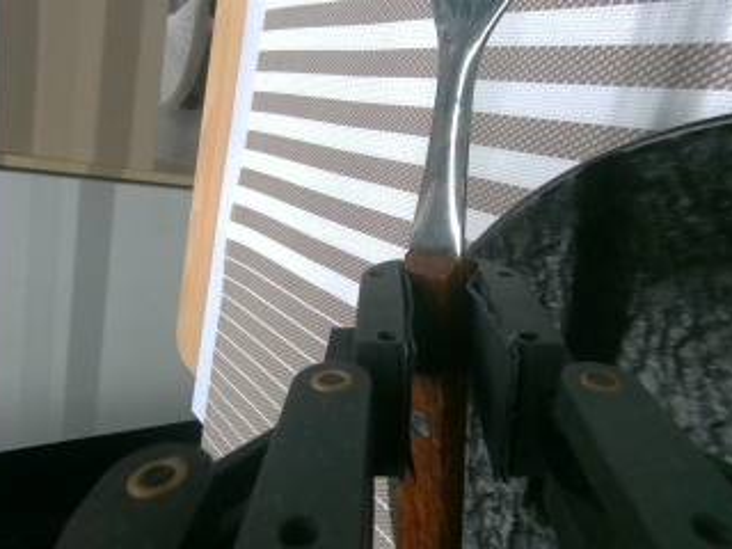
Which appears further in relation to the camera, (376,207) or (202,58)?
(202,58)

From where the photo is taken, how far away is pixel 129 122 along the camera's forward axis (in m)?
1.233

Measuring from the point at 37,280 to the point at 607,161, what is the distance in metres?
1.328

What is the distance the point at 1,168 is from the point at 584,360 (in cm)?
130.5

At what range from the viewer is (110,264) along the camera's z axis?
125.2cm

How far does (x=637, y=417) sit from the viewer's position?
0.199 feet

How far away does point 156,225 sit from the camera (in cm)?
130.5

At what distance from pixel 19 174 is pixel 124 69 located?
1.120 feet

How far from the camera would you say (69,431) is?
1.276 m

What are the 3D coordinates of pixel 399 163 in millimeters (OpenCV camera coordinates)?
(14, -46, 205)

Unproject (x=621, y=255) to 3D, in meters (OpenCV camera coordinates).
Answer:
(0.066, -0.005, 0.124)

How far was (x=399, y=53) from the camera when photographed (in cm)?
20.6

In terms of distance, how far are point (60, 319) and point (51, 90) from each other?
52.6cm

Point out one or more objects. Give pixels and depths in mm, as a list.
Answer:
- black speckled plate (728, 300): 109 mm
- fork (447, 149): 102 mm

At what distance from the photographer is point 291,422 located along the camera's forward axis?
0.063 meters

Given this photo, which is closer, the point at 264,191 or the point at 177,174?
the point at 264,191

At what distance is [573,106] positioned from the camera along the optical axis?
149 mm

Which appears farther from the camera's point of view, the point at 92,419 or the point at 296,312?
the point at 92,419
